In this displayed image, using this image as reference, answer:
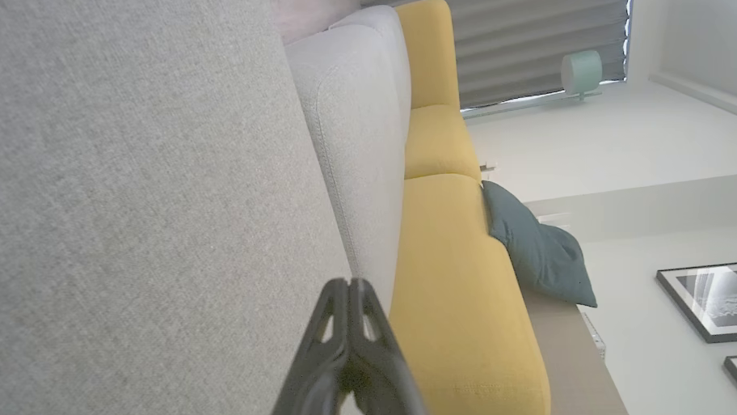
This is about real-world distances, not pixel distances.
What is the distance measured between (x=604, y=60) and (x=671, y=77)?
0.510 meters

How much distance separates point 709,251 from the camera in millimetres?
1807

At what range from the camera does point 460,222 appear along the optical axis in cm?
133.4

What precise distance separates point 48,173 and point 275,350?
16.6cm

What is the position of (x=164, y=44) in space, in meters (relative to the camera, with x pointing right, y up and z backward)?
(-0.101, 0.081, -0.199)

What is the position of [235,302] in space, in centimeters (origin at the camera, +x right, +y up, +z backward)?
(-7.5, -5.3, -21.3)

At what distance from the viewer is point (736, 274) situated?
1.615 meters

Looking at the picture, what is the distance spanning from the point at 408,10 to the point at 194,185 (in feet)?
9.233

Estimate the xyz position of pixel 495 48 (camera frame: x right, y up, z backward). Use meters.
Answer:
(1.080, 1.344, -3.596)

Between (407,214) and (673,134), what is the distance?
1.951m

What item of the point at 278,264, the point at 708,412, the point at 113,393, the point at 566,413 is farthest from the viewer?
the point at 708,412

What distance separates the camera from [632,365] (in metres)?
1.352

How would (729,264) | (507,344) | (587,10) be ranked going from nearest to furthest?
1. (507,344)
2. (729,264)
3. (587,10)

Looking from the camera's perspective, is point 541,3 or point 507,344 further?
point 541,3

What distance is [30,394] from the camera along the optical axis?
108 millimetres

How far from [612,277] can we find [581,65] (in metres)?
2.217

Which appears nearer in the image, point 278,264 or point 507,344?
point 278,264

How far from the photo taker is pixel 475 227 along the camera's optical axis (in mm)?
1299

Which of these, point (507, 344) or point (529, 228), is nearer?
point (507, 344)

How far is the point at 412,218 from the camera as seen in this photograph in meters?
1.424

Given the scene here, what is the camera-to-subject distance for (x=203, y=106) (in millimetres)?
221

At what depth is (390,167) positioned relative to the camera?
102.3 centimetres

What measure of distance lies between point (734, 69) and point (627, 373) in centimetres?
244.7
